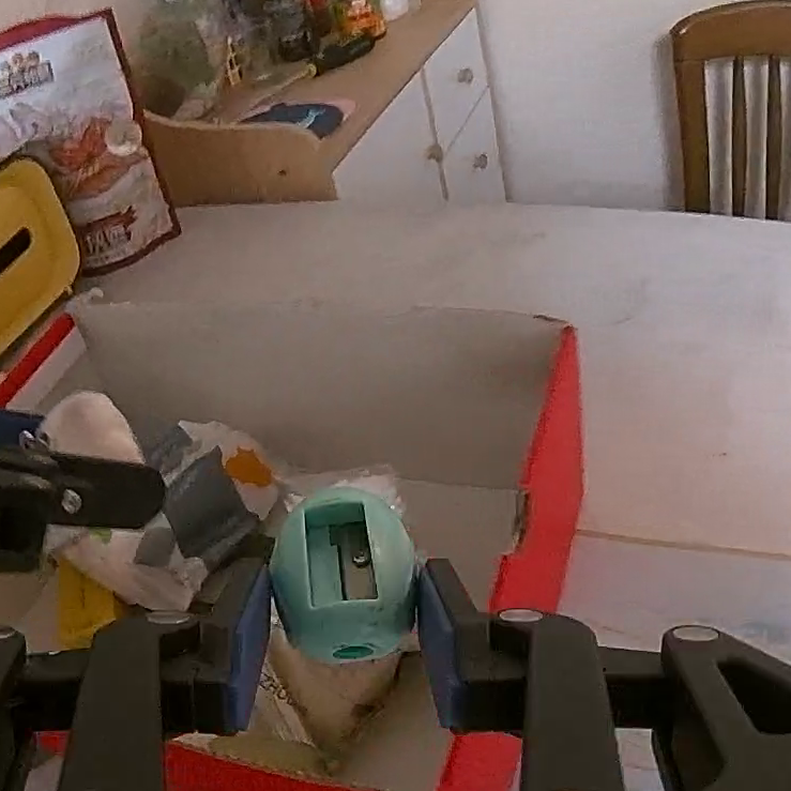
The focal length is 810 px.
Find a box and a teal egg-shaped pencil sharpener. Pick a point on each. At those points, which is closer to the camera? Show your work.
Box: at (466, 401), depth ≈ 37.2 cm
Teal egg-shaped pencil sharpener: at (340, 556), depth ≈ 14.3 cm
Depths: 14.3 < 37.2
Closer: teal egg-shaped pencil sharpener
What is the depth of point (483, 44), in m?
1.16
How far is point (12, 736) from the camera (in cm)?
7.5
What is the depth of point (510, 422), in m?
0.37
